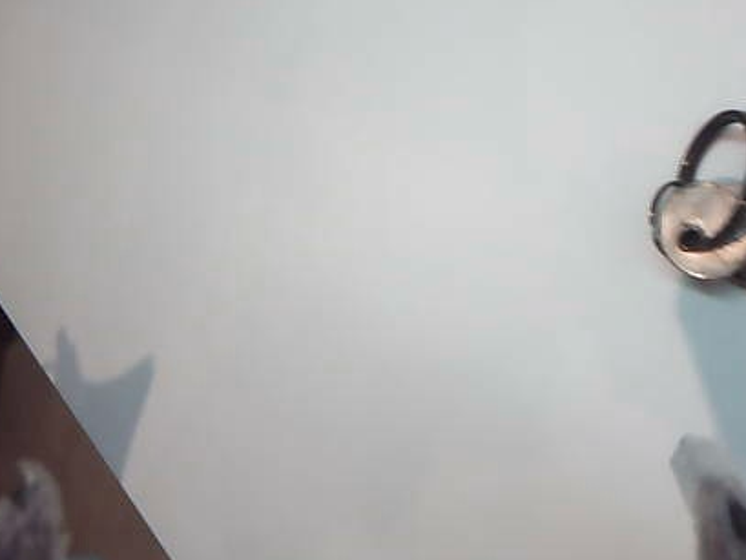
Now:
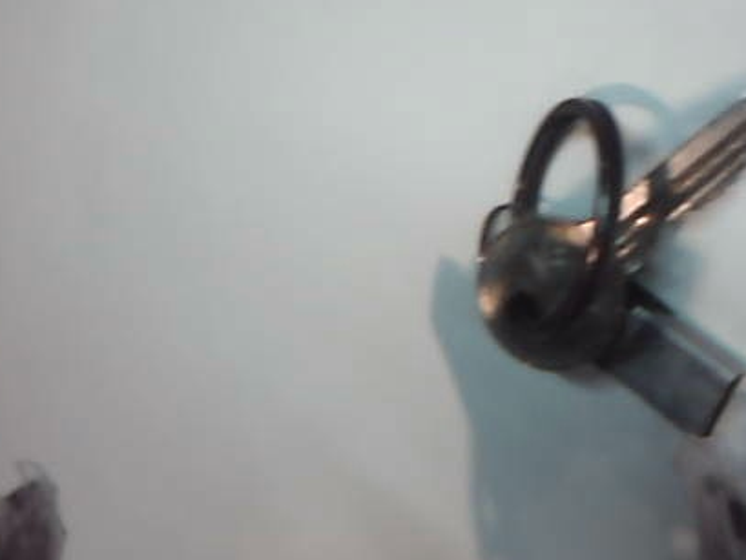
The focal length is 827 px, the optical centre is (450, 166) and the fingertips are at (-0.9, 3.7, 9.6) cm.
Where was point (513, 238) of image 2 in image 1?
[684, 193]
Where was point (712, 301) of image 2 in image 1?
out of view
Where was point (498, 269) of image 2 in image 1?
[670, 217]
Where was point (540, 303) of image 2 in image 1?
[705, 229]
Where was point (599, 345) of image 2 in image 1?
[742, 262]
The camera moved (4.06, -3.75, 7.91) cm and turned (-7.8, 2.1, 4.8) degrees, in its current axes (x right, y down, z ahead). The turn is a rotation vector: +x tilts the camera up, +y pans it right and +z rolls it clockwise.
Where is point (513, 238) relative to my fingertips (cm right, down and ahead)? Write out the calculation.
In image 1: (684, 193)
Lens distortion: small
Corrected for the turn = (684, 193) rotated by (7.8, -2.1, -4.8) degrees = (650, 62)
Disparity in y = 62 - 238 = -176 px
Pixels from centre = 62 - 166 = -104 px
Depth = (focal length * move down - pixels from centre * move ahead) / disparity = (827 * (-3.75) - (-104) * 7.91) / (-176) = (-3101.25 - (-822.64)) / (-176) = -2278.61 / (-176) = 12.9 cm
Right of the camera = (x - centre x) * depth / focal length = (513 - 450) * 12.9 / 827 = 1.0 cm
Down from the camera = (y - centre y) * depth / focal length = (238 - 166) * 12.9 / 827 = 1.1 cm
Offset = (right, down, depth) - fingertips = (1.0, 1.1, 12.9) - (-0.9, 3.7, 9.6) = (1.9, -2.6, 3.3) cm
Is that point where the fingertips would close? no
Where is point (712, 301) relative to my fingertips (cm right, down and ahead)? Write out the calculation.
In image 1: out of view, so can't triangulate
Estimated depth: about 12.2 cm
Right of the camera = (x - centre x) * depth / focal length = (712 - 450) * 12.2 / 827 = 3.9 cm
Down from the camera = (y - centre y) * depth / focal length = (301 - 166) * 12.2 / 827 = 2.0 cm
Offset = (right, down, depth) - fingertips = (3.9, 2.0, 12.2) - (-0.9, 3.7, 9.6) = (4.8, -1.7, 2.6) cm
Is that point where the fingertips would close? no
